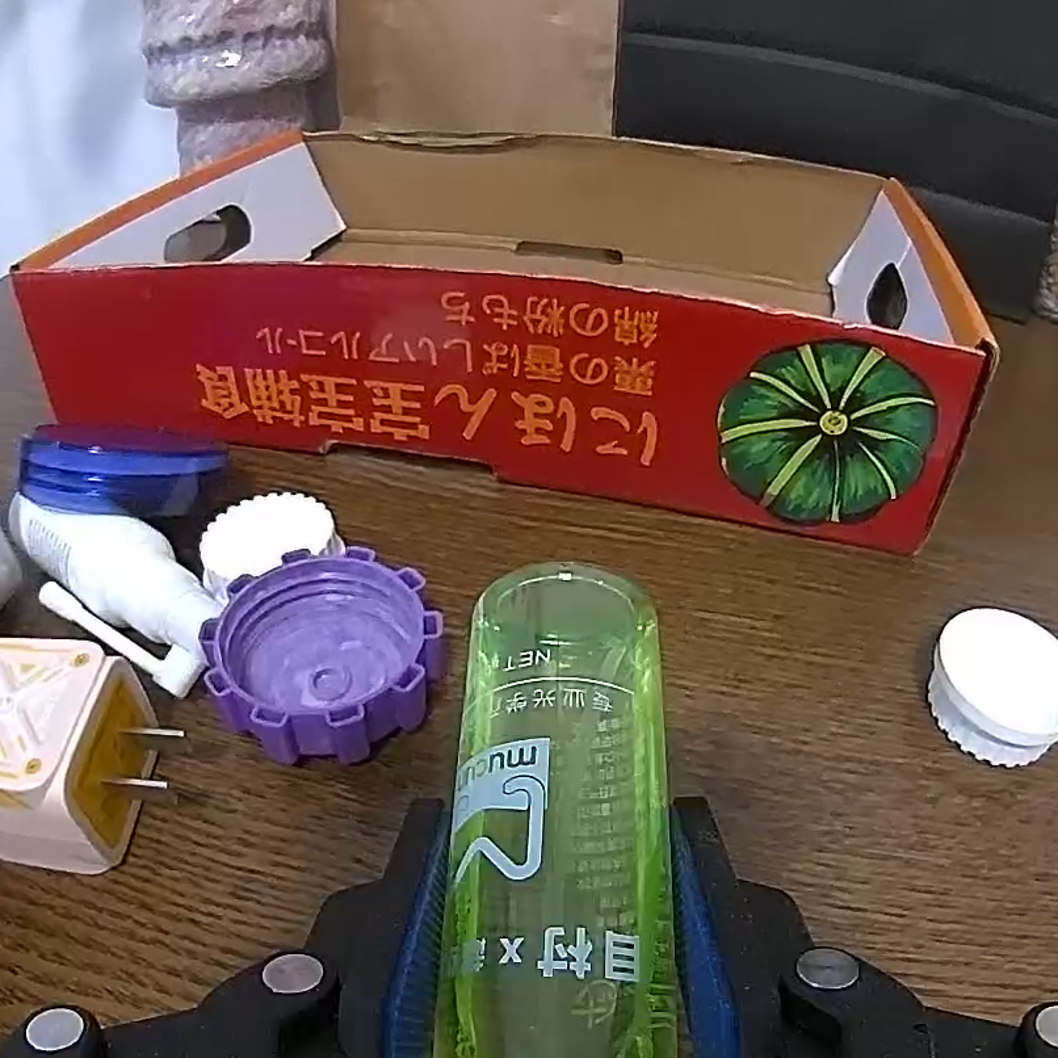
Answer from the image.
the green bottle near (559, 768)/the cream plug adapter farther from lens ... The cream plug adapter
the white cap/the open red cardboard box farther from lens ... The open red cardboard box
the blue lid near (120, 490)/the purple lid near (323, 670) farther from lens ... The blue lid
the purple lid near (323, 670) aperture needed ... 5.1 cm
depth at the white spray bottle near (113, 558) ... 17.8 cm
the blue lid near (120, 490)–the green bottle near (559, 768) distance ... 15.9 cm
